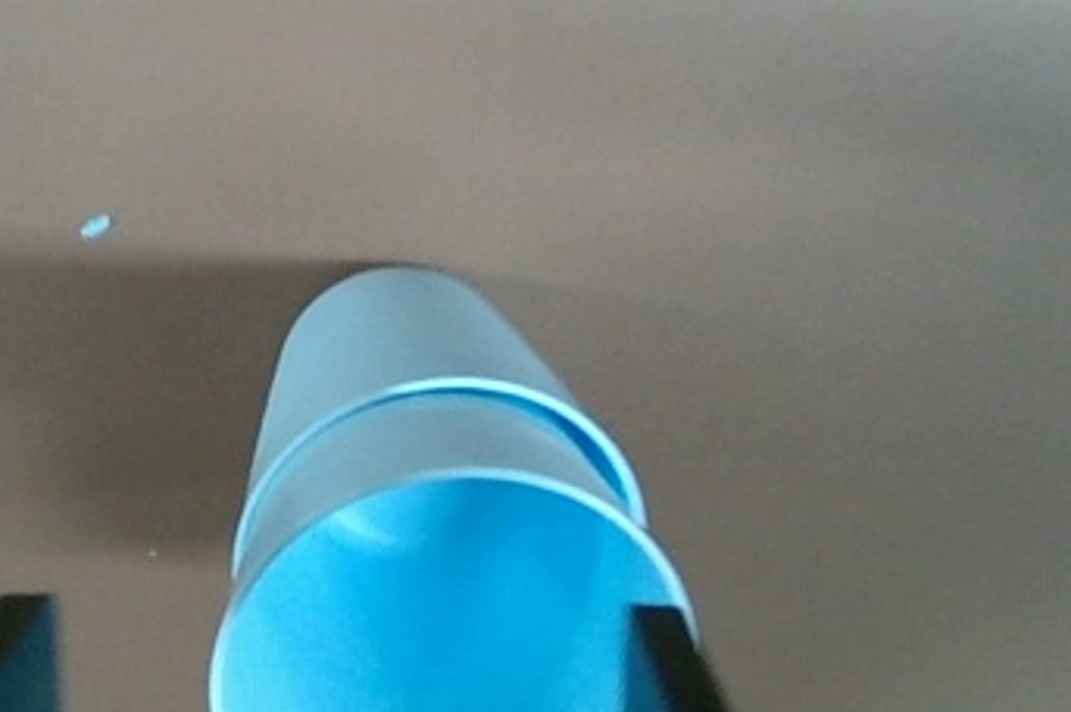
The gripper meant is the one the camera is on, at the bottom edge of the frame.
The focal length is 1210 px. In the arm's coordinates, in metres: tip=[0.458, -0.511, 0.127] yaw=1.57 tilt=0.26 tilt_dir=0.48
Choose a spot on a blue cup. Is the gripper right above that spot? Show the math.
Blue cup: at (444, 554)
Where the gripper would land: (306, 350)
Error right in the picture ≈ 0.028 m
Error up in the picture ≈ -0.040 m
Picture right, in the arm's axes = (cos(yaw), sin(yaw)) = (cos(1.57), sin(1.57)) = (0.001, 1.000)
Picture up, in the arm's axes = (-sin(yaw), cos(yaw)) = (-1.000, 0.001)
Move = error right * picture right + error up * picture up = 0.028 * (0.001, 1.000) + (-0.040) * (-1.000, 0.001) = (0.040, 0.028) m
New position = tip + move = (0.458, -0.511) + (0.040, 0.028) = (0.498, -0.483) m
Length of the move = sqrt(0.040^2 + 0.028^2) = 0.049 m
Lined up (within 0.02 m)? 0.049 >= 0.02, so no
